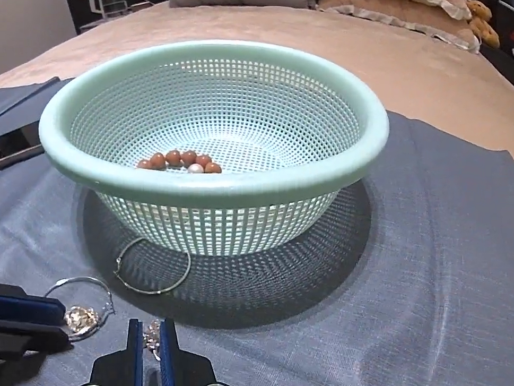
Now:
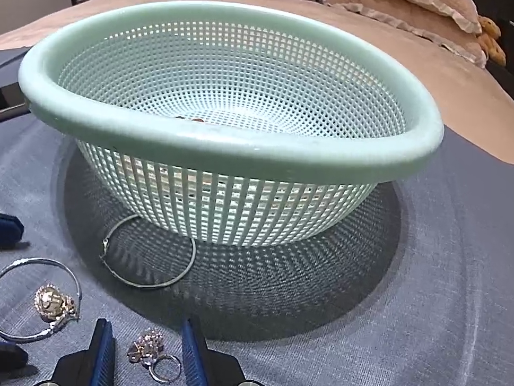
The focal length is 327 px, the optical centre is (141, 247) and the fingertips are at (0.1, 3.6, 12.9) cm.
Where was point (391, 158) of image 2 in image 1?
[335, 173]
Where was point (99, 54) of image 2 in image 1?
[104, 101]
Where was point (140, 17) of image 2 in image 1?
[138, 63]
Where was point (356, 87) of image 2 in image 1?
[325, 106]
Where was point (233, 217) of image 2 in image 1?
[218, 236]
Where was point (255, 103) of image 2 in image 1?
[242, 128]
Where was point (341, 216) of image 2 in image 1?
[310, 222]
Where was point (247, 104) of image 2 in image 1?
[236, 130]
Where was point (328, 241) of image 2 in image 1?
[301, 245]
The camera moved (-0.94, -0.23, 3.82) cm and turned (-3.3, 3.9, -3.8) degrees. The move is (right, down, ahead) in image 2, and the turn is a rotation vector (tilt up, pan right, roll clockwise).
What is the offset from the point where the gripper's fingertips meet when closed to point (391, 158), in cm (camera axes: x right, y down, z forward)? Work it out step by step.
Match in image 1: (335, 173)
Lens distortion: too large to triangulate
Estimated depth: about 6.6 cm
Right of the camera: about 6.7 cm
Down from the camera: about -2.4 cm
From the fingertips = (right, down, depth) - fingertips = (6.7, -2.4, 6.6) - (0.1, 3.6, 12.9) = (6.6, -6.0, -6.3) cm
Between the fingers? no
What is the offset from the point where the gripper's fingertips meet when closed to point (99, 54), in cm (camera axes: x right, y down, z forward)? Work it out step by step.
Match in image 1: (104, 101)
Lens distortion: too large to triangulate
Estimated depth: about 17.4 cm
Right of the camera: about -2.6 cm
Down from the camera: about -11.8 cm
From the fingertips = (right, down, depth) - fingertips = (-2.6, -11.8, 17.4) - (0.1, 3.6, 12.9) = (-2.7, -15.4, 4.5) cm
Between the fingers? no
